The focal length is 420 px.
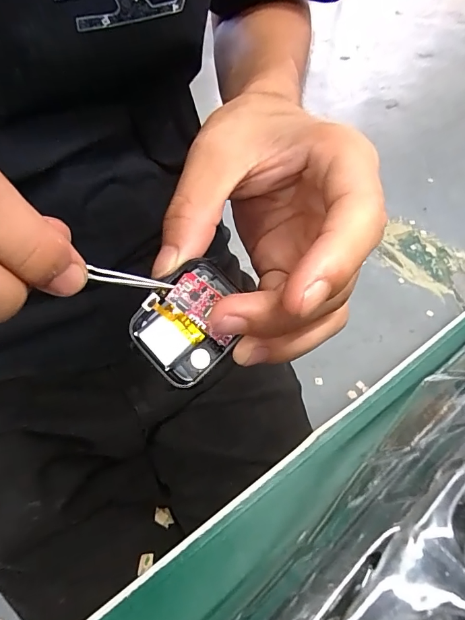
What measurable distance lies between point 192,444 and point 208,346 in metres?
0.214

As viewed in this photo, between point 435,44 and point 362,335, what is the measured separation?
1703mm

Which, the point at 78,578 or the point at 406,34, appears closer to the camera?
the point at 78,578

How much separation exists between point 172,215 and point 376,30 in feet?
7.950

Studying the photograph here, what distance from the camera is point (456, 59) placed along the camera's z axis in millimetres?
1862

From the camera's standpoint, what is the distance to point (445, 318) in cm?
98.3

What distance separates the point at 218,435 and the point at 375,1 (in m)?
2.512

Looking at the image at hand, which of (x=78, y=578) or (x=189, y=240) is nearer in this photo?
(x=189, y=240)

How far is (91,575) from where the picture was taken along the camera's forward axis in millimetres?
313

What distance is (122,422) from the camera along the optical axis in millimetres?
310

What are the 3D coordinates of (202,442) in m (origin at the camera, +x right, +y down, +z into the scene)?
(-0.025, 0.110, 0.348)

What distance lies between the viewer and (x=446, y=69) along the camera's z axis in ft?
6.145

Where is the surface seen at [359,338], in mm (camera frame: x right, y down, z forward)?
(295, 66, 975)

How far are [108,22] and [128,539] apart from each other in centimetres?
36.0

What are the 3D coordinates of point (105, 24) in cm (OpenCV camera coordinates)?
(-6.6, -14.9, 21.9)

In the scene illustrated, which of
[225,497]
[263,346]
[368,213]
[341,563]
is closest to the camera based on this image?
[341,563]

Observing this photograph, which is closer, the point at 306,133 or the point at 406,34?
the point at 306,133

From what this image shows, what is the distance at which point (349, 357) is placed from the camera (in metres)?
0.947

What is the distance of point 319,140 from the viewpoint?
157 millimetres

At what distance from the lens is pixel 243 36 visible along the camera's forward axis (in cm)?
31.5

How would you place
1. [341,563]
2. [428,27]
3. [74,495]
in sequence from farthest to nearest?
[428,27] → [74,495] → [341,563]

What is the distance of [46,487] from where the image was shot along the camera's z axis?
0.283 meters

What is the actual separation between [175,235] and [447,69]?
2222 millimetres
